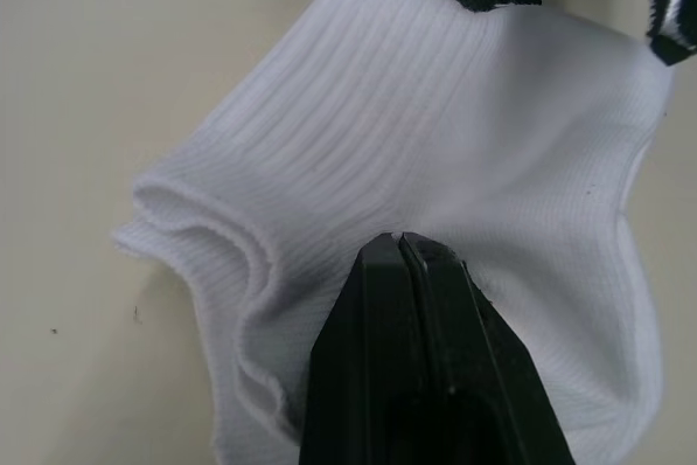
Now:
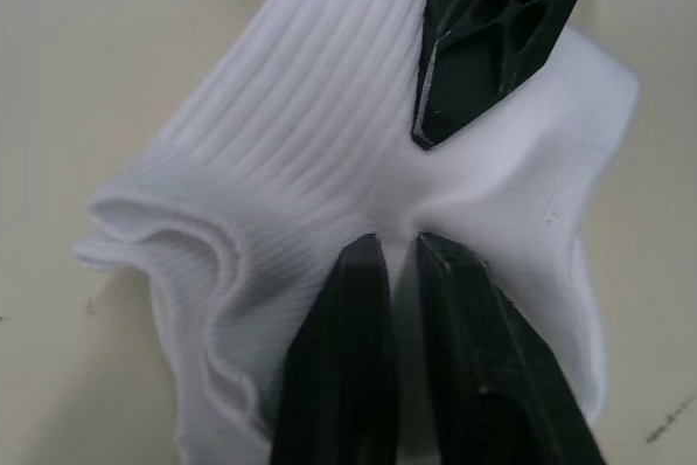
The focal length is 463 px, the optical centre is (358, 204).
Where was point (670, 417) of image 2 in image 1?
out of view
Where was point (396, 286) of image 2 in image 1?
hidden
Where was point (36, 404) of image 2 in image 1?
[91, 409]
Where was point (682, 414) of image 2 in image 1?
out of view
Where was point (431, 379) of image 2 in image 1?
on the gripper
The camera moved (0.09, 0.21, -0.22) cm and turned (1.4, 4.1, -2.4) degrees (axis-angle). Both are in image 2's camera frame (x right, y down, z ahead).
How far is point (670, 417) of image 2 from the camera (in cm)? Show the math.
Same point in image 1: out of view, so can't triangulate
Estimated depth ≈ 9.8 cm
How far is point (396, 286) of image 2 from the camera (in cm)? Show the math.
Same point in image 1: hidden, so can't triangulate
Estimated depth ≈ 8.9 cm
